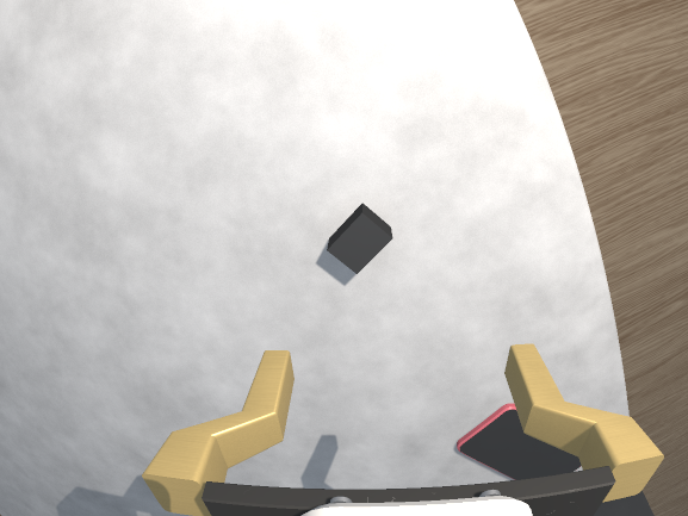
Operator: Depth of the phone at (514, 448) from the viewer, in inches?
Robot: 15.8
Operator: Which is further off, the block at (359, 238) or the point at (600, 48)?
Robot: point at (600, 48)
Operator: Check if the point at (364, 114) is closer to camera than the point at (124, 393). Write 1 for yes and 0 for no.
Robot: 1
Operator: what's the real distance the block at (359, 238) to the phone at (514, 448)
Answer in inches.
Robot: 11.0
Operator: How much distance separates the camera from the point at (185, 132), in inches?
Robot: 11.5
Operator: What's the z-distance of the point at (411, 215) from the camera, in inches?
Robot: 12.2
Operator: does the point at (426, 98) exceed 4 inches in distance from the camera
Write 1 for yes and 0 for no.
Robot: 1
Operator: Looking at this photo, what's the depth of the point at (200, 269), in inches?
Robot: 13.2
